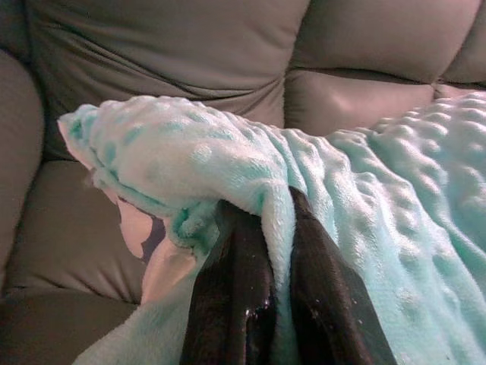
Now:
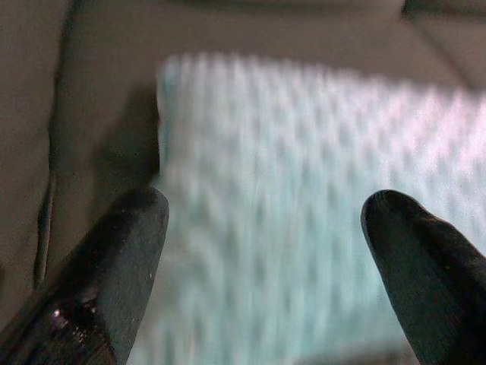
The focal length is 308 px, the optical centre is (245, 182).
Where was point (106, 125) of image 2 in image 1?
[52, 261]
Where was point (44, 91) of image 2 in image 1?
[9, 241]
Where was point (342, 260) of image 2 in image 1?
hidden
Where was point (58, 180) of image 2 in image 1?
[11, 304]
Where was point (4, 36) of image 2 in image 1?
out of view
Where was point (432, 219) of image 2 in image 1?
on the gripper
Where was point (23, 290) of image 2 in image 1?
out of view
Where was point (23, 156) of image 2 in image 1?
out of view
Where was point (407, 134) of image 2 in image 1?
hidden
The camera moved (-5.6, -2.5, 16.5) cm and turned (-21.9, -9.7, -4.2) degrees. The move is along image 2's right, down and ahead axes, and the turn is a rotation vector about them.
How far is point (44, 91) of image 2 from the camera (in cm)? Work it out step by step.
Same point in image 1: (9, 241)
Lens distortion: small
Without the rotation = (9, 241) rotated by (21.9, 9.7, 4.2) degrees = (82, 108)
Parallax in x = 82 − 44 = 38 px
Pixels from centre = 82 − 245 = -163 px
Depth = (focal length × move right − pixels from centre × move ahead) ÷ parallax = (308 × (-5.6) − (-163) × 16.5) ÷ 38 = (-1724.8 − (-2689.5)) ÷ 38 = 964.7 ÷ 38 = 25.4 cm
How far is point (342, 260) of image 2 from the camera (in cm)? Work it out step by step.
Same point in image 1: hidden, so can't triangulate
Depth by eye ≈ 16.7 cm
